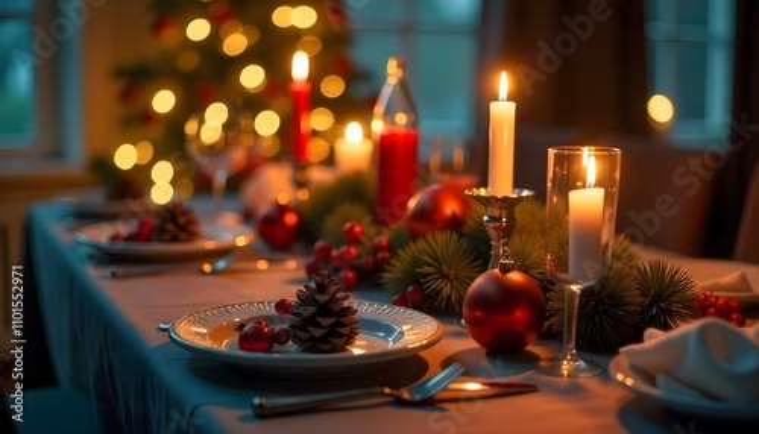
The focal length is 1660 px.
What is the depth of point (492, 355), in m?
1.561
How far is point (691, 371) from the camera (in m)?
1.341
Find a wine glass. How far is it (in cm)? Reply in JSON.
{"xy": [577, 234], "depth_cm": 145.1}
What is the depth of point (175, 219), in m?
2.116
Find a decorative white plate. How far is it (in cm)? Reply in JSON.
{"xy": [299, 363], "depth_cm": 142.3}
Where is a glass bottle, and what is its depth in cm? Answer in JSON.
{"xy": [395, 144], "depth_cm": 203.8}
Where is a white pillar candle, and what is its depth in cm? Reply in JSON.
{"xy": [501, 143], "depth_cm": 162.6}
